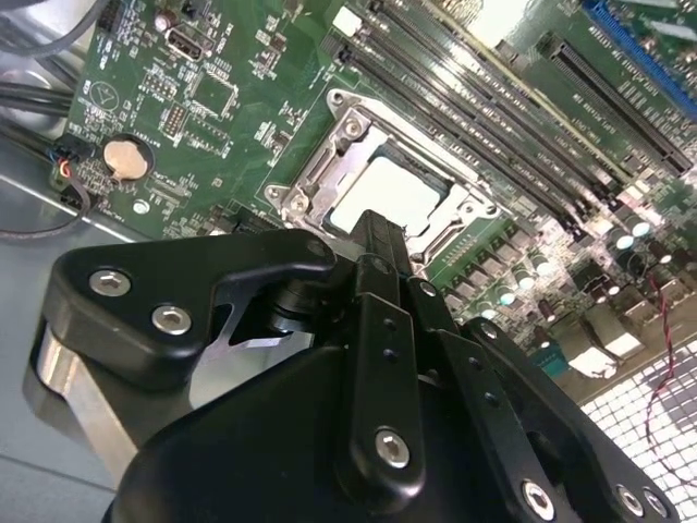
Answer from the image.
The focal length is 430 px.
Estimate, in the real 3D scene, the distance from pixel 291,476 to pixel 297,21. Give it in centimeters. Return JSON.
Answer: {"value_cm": 16.8}
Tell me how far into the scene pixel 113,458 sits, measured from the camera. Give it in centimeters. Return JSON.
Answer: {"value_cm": 6.5}
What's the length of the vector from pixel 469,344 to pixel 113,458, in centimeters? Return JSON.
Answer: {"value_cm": 7.4}
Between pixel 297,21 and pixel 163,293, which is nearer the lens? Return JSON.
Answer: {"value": "pixel 163,293"}
